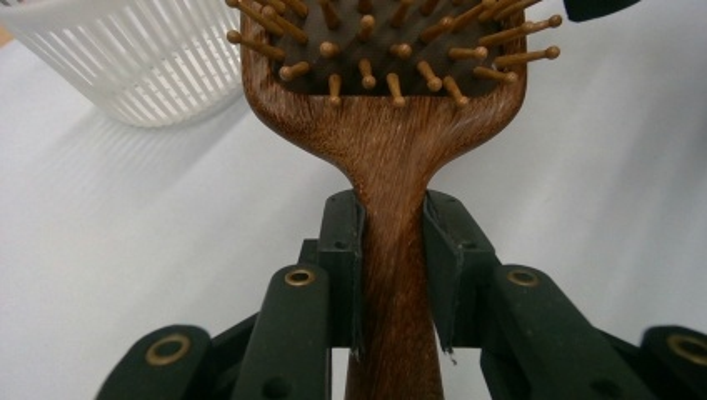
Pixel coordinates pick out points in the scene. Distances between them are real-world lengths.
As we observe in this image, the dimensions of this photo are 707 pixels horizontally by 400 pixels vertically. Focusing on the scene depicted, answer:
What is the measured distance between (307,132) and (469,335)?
0.055 m

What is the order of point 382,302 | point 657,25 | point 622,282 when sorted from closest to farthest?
1. point 382,302
2. point 622,282
3. point 657,25

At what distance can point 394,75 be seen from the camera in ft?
0.268

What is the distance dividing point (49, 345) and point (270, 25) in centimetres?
19.8

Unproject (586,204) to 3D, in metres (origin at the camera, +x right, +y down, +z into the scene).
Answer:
(0.123, 0.003, 0.188)

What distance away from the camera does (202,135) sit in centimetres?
23.1

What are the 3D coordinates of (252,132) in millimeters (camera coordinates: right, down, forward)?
(-63, -42, 229)

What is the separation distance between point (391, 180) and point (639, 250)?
162 mm

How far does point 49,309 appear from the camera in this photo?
0.608 ft

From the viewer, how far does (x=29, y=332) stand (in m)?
0.181

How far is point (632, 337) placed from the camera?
0.516 feet

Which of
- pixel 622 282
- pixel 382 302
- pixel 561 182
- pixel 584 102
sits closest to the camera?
pixel 382 302

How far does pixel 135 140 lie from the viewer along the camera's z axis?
0.235 metres

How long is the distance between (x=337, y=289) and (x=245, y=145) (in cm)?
17.3

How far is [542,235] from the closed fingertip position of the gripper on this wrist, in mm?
111

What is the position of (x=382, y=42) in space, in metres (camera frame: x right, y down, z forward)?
(0.007, -0.035, 0.081)

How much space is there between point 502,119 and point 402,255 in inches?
1.59

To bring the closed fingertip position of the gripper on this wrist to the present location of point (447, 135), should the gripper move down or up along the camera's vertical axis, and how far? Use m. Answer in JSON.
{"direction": "up", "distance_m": 0.021}

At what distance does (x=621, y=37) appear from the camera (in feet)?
0.789

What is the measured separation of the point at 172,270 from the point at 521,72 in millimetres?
183

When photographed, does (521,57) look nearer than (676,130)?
Yes

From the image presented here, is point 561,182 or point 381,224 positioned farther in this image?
point 561,182

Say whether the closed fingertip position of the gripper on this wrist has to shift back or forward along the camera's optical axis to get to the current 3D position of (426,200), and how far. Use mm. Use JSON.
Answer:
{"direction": "back", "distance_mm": 25}

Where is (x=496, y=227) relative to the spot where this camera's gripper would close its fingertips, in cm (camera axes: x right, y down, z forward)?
(6.3, 0.8, 7.3)

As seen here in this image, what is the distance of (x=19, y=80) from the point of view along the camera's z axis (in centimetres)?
27.2

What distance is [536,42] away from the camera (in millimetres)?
245
